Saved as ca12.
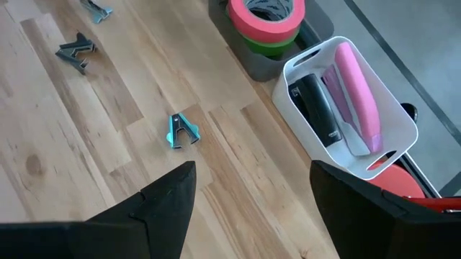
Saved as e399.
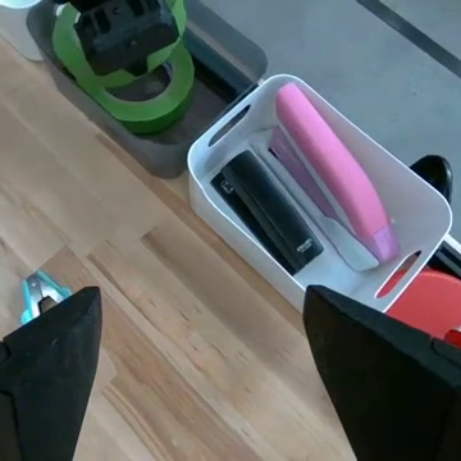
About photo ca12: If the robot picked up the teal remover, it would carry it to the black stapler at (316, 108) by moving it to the right in the frame.
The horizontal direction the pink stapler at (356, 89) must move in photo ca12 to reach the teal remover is left.
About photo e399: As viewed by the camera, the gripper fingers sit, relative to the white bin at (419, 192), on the left.
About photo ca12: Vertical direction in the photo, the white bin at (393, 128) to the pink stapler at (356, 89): up.
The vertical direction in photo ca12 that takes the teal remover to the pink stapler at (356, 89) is up.
